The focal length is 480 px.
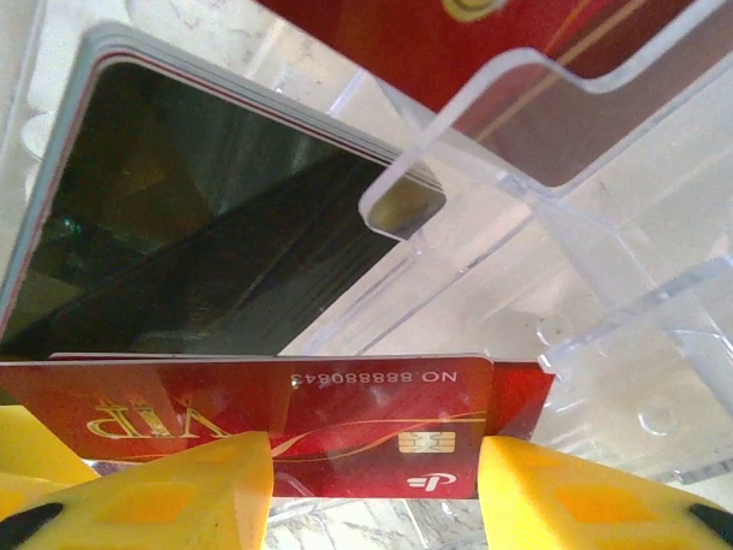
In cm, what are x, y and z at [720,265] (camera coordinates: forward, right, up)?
(9.3, 7.1, 0.2)

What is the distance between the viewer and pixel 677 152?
9.7cm

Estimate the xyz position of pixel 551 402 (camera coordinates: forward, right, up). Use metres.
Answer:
(0.117, 0.046, -0.032)

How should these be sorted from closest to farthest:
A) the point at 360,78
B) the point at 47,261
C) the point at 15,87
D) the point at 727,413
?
the point at 47,261, the point at 727,413, the point at 360,78, the point at 15,87

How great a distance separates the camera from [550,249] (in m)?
0.116

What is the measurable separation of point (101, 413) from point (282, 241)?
4.8 centimetres

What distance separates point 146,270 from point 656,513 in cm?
7.8

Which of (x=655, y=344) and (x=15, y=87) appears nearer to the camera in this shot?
(x=655, y=344)

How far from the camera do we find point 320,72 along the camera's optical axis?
0.552 feet

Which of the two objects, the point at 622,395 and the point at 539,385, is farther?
the point at 622,395

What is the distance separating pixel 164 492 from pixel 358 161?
0.187 ft

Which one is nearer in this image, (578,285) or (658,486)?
(658,486)

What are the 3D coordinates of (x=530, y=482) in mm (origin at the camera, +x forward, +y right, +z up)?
(69, 24, -31)

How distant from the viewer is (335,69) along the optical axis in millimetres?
164

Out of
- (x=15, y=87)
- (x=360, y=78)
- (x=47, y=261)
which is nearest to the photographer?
(x=47, y=261)

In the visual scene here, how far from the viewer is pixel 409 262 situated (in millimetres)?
144

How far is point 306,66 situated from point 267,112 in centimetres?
13.1

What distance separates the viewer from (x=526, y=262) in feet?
0.394

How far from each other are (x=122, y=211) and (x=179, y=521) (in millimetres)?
41

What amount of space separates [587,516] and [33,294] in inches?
3.46

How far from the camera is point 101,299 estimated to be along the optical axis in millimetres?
73

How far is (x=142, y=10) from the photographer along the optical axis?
0.859ft

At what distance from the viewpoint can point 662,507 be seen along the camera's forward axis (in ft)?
0.205
